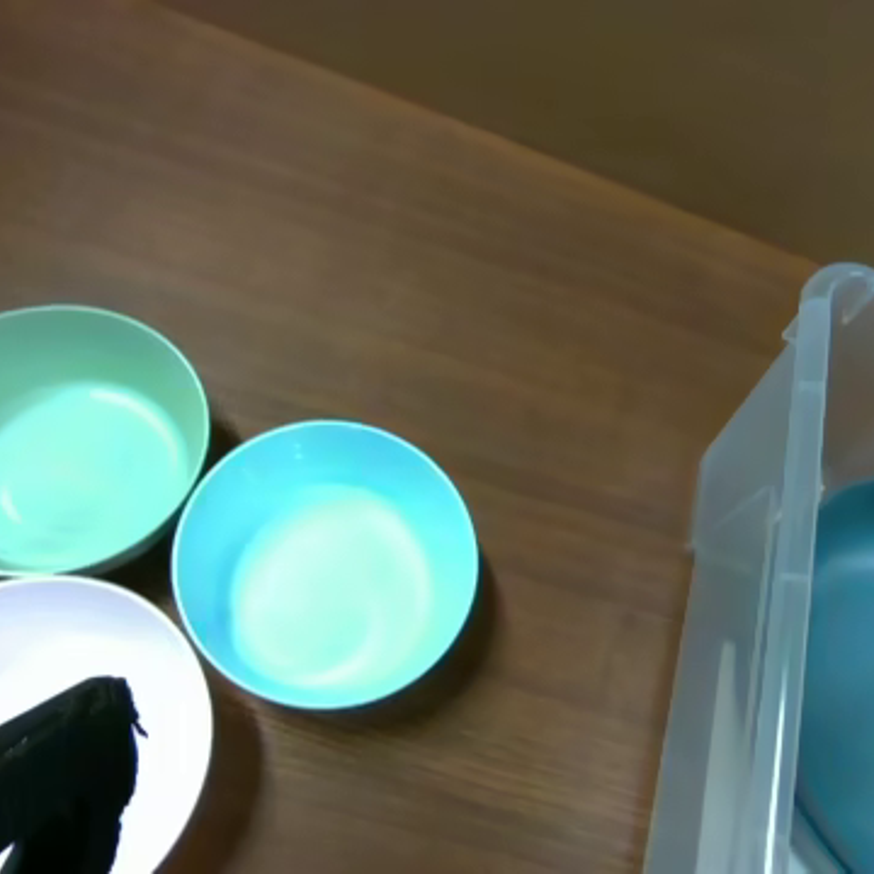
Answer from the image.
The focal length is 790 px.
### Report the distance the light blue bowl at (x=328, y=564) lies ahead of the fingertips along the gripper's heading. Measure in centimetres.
~22.8cm

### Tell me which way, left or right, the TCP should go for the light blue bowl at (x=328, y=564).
left

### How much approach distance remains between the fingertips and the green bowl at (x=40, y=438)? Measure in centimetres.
~24.8cm

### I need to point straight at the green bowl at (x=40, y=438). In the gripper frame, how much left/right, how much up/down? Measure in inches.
8.6in to the left, 3.3in down

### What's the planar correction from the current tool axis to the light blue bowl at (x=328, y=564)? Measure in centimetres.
8.7cm to the left, 13.8cm down

